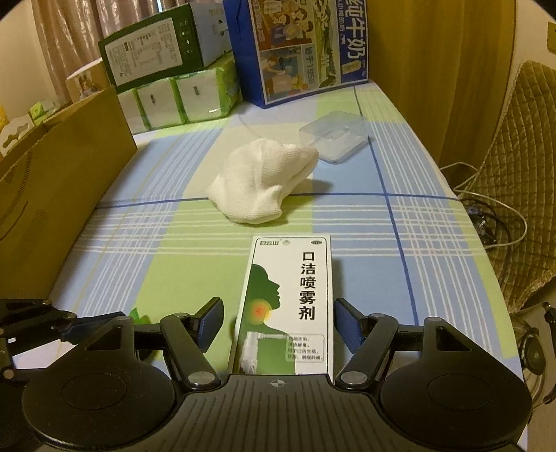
What's the distance from my viewpoint to the counter at column 399, row 194? Tell me briefly.
Answer: Depth: 24.8 cm.
The tall white-and-green cardboard spray box at column 289, row 299 or the tall blue printed carton at column 299, row 49, farther from camera? Tell me briefly.
Answer: I'd go with the tall blue printed carton.
Which object has the greater depth, the point at column 366, row 344 or the point at column 423, row 142? Tell me briefly.
Answer: the point at column 423, row 142
Compute the norm of the vector from the counter at column 399, row 194 to the tall blue printed carton at column 299, row 49. Tell me briefly.
Answer: ~33.2 cm
Tell me if the point at column 59, row 186 is nearer to the camera than 9 cm.
Answer: no
I'd like the distance from the camera to the point at column 282, row 190. Tell me briefly.
Answer: The point at column 282, row 190 sits about 23.4 cm away.
Give me the difference in range between the point at column 178, row 140 and the point at column 440, row 360, the first being farther. Tell me briefly.
Answer: I'd say 33.4 cm.
What's the camera depth reading for the point at column 251, row 236? Tell me briefly.
Answer: Approximately 23.4 cm.
